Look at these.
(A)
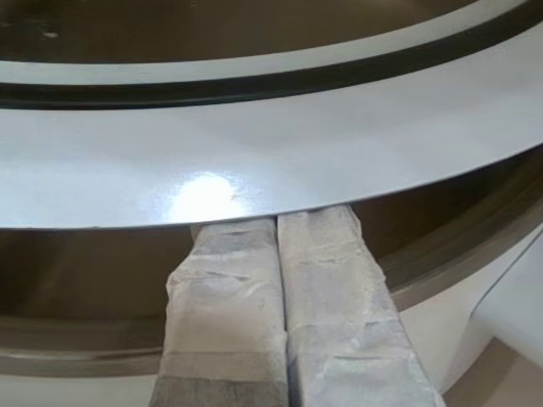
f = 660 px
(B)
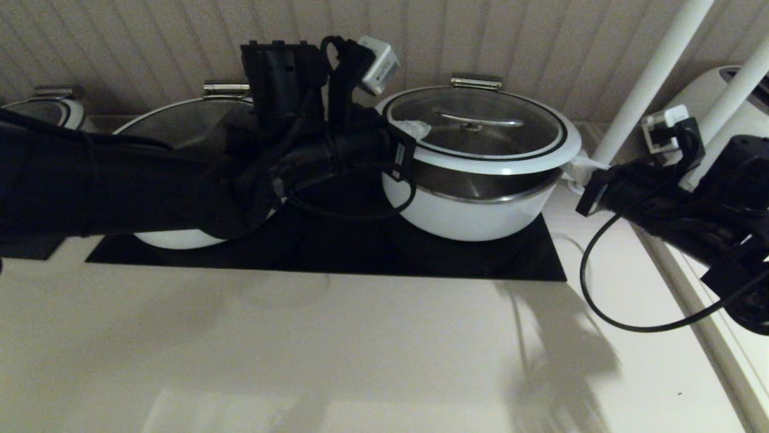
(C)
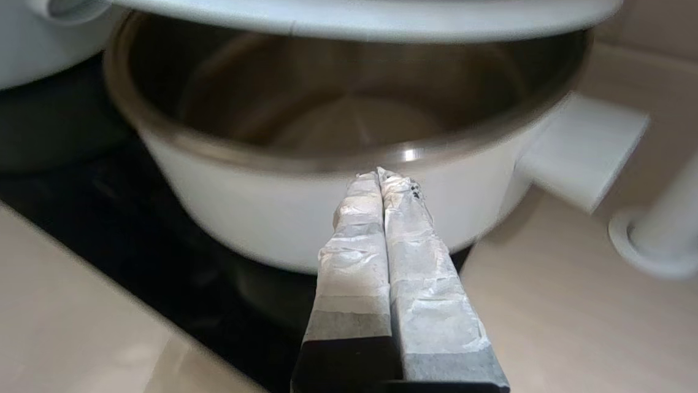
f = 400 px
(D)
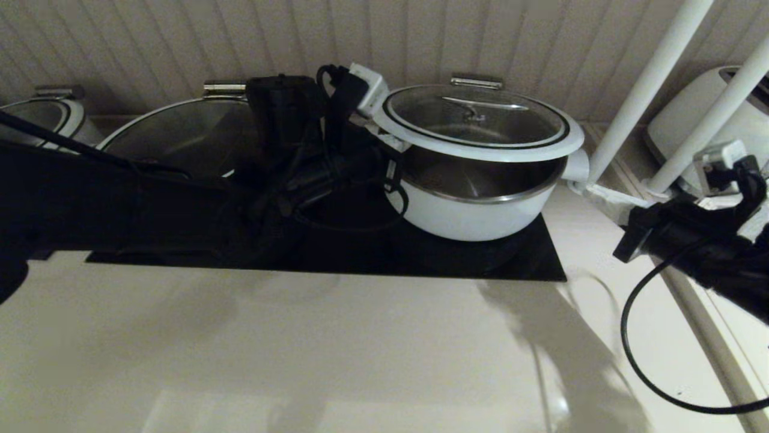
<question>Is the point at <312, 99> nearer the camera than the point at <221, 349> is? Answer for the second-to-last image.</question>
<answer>nope</answer>
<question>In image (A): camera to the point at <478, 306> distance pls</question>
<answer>About 0.189m from the camera.</answer>
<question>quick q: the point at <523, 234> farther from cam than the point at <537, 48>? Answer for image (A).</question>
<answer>yep</answer>
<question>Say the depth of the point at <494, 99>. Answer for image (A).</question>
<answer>Approximately 0.115m.</answer>
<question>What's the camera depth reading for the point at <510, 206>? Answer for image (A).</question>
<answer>The depth is 0.162m.</answer>
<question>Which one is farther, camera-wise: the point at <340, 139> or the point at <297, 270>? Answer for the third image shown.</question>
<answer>The point at <340, 139> is more distant.</answer>
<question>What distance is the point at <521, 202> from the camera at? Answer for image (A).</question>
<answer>0.162m, roughly.</answer>
